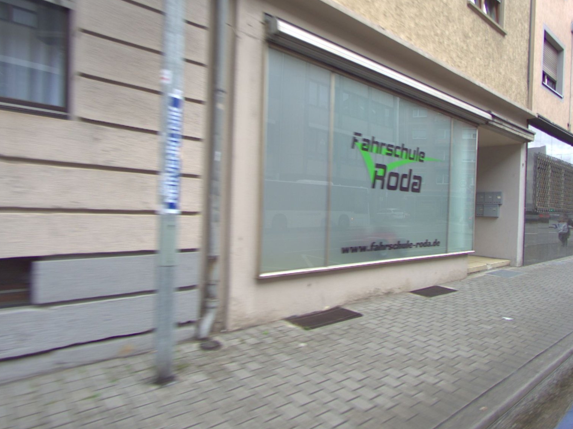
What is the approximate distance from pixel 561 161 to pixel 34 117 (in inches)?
518

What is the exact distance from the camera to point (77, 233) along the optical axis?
3105 millimetres

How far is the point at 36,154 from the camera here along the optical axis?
2.92 meters

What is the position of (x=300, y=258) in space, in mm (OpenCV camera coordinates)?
(201, 606, 5355)

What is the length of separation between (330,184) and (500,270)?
5.47 metres

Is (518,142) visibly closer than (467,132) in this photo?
No

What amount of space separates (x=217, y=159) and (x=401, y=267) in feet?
12.2

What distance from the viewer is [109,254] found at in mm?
3313

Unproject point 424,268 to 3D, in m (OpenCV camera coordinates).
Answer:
(2.44, 0.92, 6.59)

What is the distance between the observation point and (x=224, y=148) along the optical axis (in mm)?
4089

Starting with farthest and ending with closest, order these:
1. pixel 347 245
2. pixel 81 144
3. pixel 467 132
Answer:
1. pixel 467 132
2. pixel 347 245
3. pixel 81 144

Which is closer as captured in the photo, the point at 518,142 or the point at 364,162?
the point at 364,162

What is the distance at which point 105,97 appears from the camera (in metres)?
3.20

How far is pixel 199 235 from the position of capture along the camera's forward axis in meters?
3.95

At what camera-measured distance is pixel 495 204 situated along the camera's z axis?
9.84 m

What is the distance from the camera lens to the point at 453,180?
729 cm

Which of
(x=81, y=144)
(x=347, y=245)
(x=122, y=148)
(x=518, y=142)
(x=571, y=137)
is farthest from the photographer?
(x=571, y=137)

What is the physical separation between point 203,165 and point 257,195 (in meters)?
0.70

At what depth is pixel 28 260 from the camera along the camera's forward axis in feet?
10.1

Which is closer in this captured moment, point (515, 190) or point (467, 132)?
point (467, 132)

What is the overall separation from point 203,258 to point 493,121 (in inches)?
266

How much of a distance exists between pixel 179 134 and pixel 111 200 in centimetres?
86

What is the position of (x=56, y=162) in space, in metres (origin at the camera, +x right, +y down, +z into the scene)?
(-1.83, -0.40, 3.01)
